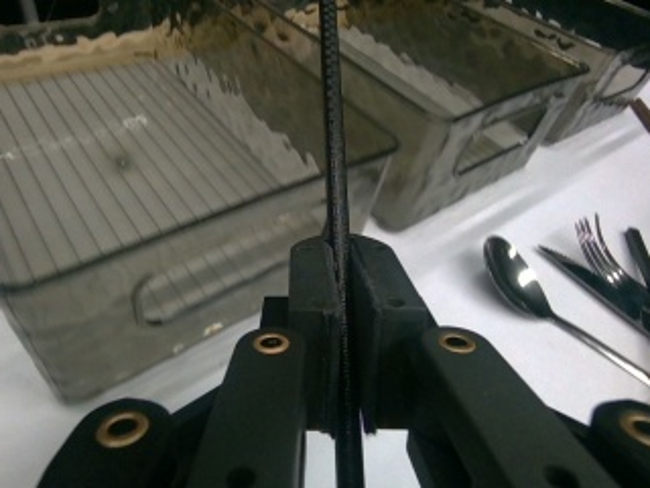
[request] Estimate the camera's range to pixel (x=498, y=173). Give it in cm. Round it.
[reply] It's about 31cm away.
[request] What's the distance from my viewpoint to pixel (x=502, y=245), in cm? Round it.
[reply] The camera is 24cm from pixel (x=502, y=245).
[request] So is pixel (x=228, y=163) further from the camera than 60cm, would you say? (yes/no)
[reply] No.
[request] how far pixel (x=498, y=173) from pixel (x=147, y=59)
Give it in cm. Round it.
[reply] Best guess: 28cm.
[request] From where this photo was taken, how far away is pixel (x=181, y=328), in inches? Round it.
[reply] That's 7in.
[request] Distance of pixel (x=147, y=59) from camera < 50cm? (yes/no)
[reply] Yes.
